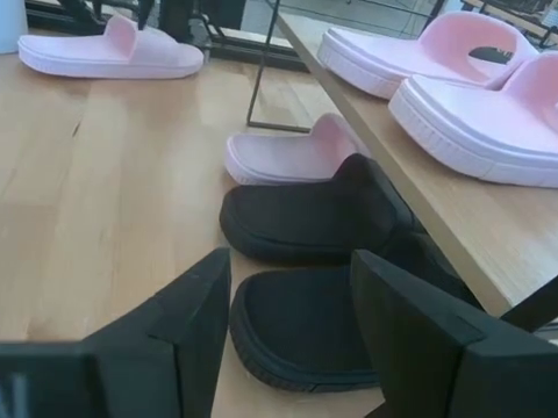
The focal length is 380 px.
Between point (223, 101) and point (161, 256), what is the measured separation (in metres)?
0.320

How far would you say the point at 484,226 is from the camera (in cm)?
20.1

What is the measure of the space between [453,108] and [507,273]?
108 millimetres

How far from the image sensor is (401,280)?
0.283ft

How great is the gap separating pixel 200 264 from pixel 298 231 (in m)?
0.258

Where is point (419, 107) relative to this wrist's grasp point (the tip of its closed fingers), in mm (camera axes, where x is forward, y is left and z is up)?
(125, -80, 80)

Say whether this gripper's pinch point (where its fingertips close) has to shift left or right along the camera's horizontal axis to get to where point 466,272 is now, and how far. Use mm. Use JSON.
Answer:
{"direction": "right", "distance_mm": 82}

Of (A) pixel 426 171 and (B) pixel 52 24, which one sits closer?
(A) pixel 426 171

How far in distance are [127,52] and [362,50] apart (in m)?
0.367

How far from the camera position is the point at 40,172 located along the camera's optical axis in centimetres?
35.9

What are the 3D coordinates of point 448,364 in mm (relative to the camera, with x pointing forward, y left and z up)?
(63, -28, -25)

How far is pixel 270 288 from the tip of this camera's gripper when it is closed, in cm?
18.9

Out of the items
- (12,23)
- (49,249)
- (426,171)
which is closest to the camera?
(426,171)

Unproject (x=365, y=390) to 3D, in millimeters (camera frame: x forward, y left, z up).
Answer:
(292, -66, -139)

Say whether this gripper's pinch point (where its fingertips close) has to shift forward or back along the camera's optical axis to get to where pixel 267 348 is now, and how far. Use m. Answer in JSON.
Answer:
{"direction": "forward", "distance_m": 0.143}

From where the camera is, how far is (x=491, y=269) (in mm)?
175

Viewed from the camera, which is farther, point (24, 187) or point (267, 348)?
point (24, 187)

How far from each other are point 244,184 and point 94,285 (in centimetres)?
18.7

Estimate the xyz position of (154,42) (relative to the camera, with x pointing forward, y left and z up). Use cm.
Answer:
(54.8, 18.4, 24.5)

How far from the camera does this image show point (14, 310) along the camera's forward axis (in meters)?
0.258

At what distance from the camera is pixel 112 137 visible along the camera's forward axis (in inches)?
16.93

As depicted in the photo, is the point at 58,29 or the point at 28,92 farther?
the point at 58,29

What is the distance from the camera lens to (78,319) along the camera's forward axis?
0.267m

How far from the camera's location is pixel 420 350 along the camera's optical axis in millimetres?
72

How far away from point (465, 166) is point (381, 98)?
107mm

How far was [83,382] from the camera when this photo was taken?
0.113ft

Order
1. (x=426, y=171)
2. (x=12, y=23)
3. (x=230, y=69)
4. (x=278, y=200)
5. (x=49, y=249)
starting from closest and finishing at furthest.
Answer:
(x=426, y=171)
(x=49, y=249)
(x=278, y=200)
(x=12, y=23)
(x=230, y=69)
